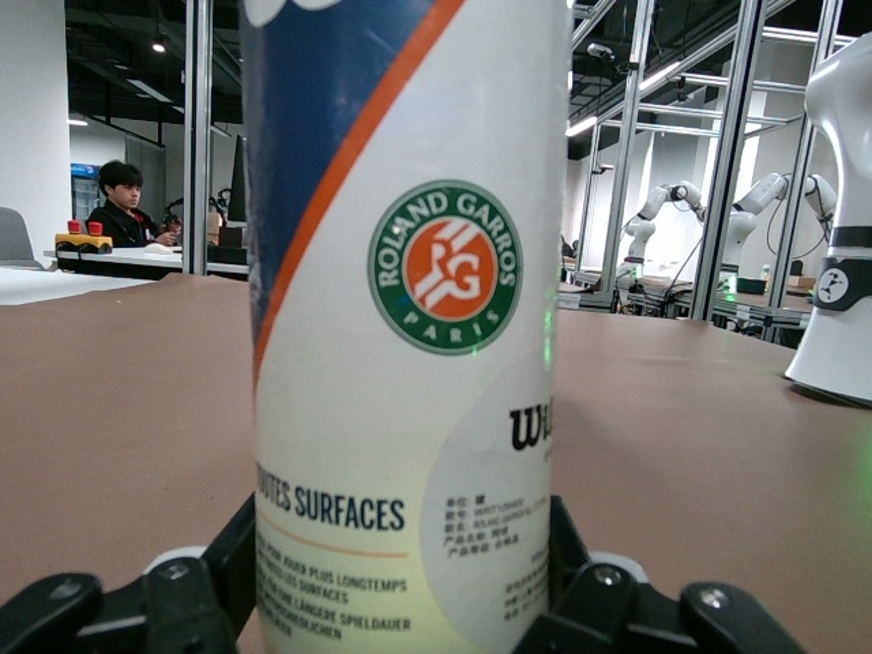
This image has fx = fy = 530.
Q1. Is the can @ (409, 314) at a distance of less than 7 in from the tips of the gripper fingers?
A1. Yep.

